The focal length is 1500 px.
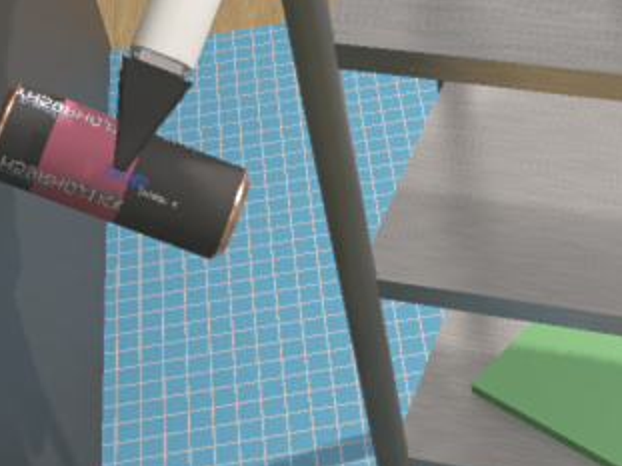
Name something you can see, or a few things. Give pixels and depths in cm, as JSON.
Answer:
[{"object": "tile", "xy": [597, 389], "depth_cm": 81.0}, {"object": "can", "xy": [89, 181], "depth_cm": 78.7}]

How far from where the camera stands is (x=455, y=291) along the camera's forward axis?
0.698 meters

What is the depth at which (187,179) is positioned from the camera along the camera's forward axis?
79.3cm

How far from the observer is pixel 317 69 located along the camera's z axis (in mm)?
616

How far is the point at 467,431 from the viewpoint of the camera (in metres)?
0.814
